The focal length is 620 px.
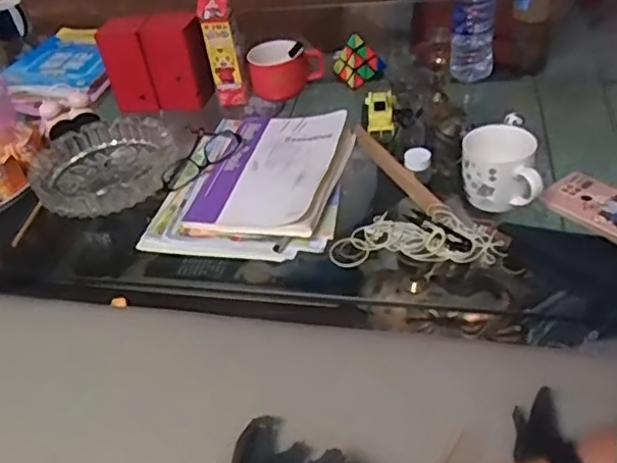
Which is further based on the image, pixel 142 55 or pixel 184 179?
pixel 142 55

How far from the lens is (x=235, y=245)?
778 millimetres

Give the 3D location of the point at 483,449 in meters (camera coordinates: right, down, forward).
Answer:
(0.159, 0.198, 0.578)

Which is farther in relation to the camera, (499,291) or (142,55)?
(142,55)

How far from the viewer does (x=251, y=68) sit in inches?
41.63

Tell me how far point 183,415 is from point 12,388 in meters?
0.237

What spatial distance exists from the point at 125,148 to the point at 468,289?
56.9 centimetres

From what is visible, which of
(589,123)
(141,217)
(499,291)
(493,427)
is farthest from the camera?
(589,123)

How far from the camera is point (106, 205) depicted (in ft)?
2.754

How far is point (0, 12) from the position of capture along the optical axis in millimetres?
1481

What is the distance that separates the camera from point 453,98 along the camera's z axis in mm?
1444

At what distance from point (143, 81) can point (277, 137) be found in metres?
0.309

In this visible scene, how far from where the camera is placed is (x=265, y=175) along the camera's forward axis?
0.873 metres

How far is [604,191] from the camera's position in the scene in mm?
769

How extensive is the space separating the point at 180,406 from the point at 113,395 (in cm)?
9.4

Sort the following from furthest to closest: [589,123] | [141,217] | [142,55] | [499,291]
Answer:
[589,123], [142,55], [141,217], [499,291]

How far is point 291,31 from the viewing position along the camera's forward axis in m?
2.438

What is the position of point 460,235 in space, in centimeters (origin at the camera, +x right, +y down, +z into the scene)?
(18.0, 0.4, 75.3)

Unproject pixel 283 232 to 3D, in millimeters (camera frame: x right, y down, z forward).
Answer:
(-32, 1, 764)

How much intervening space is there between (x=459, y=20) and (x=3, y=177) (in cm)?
75.8

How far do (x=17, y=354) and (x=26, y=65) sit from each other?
2.355 ft

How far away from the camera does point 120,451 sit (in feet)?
2.783

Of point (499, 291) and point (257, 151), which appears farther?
point (257, 151)
